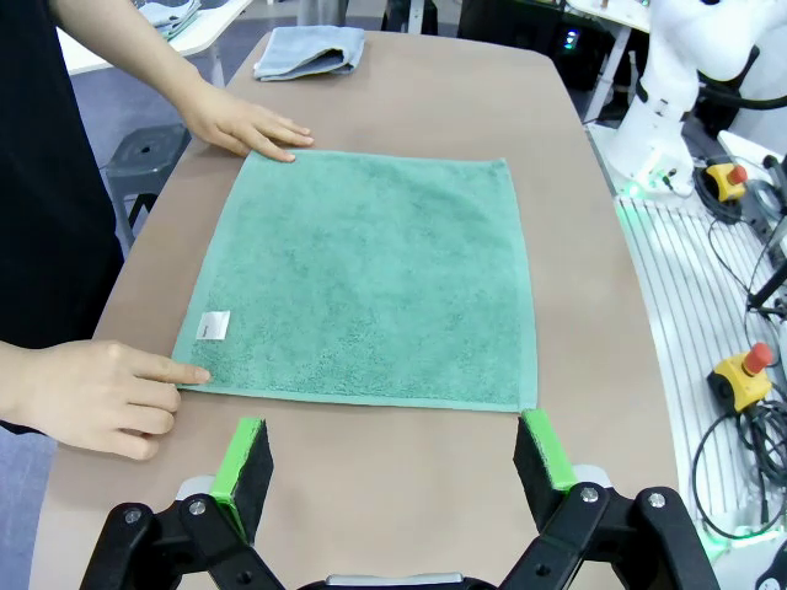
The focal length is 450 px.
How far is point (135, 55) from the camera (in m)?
0.430
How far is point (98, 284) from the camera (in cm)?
45.0
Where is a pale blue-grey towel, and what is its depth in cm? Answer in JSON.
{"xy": [306, 53], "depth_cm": 69.3}
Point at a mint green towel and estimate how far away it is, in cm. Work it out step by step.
Position in the image: (369, 275)
Edge pixels: (202, 269), (530, 289)
Span in pixels = sqrt((530 - 202)**2 + (289 - 269)**2) = 329 px
True span ~ 35.0 cm
Distance = focal length * true span / span in pixels = 450 * 35.0 / 329 = 47.9 cm
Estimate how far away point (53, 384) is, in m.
0.268
